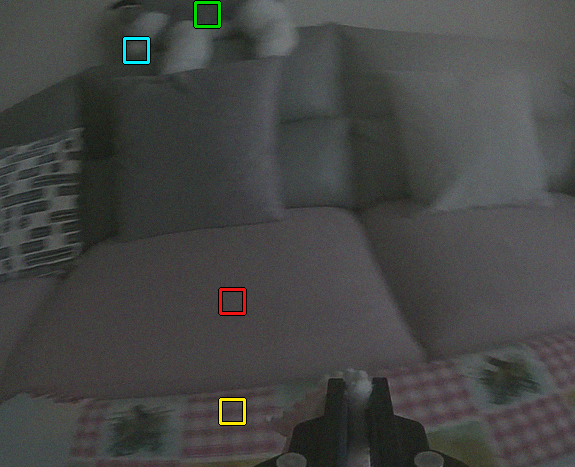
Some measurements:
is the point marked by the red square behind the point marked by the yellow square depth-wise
Yes
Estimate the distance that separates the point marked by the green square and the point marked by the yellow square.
Looks like 1015 millimeters.
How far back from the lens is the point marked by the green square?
Close to 944 millimeters.
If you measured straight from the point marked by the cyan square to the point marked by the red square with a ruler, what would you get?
Just about 890 millimeters.
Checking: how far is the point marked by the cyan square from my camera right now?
1018 millimeters or so.
